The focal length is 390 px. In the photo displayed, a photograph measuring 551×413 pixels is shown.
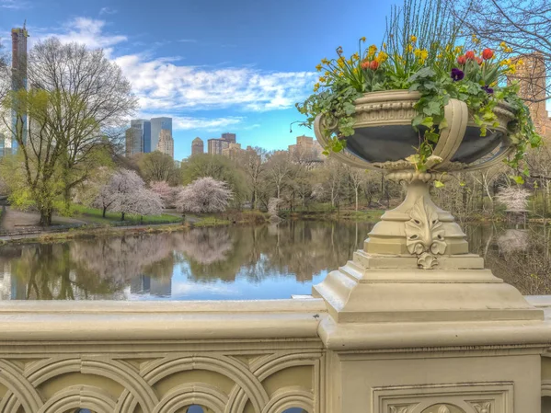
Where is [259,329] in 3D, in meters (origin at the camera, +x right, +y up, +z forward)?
(-0.05, -0.38, 1.21)

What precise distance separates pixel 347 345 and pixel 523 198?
69.6 feet

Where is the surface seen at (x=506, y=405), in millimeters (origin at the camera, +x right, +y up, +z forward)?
(711, -612, 1216)

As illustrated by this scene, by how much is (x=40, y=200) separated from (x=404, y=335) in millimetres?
24794

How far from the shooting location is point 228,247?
2142 centimetres

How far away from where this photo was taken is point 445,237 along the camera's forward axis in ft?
4.47

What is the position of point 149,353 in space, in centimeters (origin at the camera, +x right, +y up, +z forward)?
(-39, -46, 122)

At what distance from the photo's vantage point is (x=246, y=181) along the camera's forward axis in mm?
41340

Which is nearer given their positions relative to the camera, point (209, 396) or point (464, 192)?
point (209, 396)

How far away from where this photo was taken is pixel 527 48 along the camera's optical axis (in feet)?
15.6

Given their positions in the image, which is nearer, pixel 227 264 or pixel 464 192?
pixel 464 192

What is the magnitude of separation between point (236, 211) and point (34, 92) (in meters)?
20.0

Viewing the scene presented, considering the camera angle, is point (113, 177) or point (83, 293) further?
point (113, 177)

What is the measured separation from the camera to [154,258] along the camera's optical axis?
17931mm

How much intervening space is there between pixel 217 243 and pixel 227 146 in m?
51.6

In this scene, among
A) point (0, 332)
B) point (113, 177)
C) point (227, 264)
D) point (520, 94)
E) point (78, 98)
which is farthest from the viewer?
point (113, 177)

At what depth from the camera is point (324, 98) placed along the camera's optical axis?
1479 millimetres

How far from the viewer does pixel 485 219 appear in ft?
60.3

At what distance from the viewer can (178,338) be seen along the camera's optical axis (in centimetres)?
120

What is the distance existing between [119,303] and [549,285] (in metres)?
6.63

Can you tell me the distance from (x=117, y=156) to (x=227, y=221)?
12215 mm

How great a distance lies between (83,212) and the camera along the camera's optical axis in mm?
28078

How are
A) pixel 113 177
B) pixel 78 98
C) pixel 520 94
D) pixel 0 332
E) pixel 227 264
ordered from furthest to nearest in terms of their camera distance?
pixel 113 177
pixel 78 98
pixel 227 264
pixel 520 94
pixel 0 332
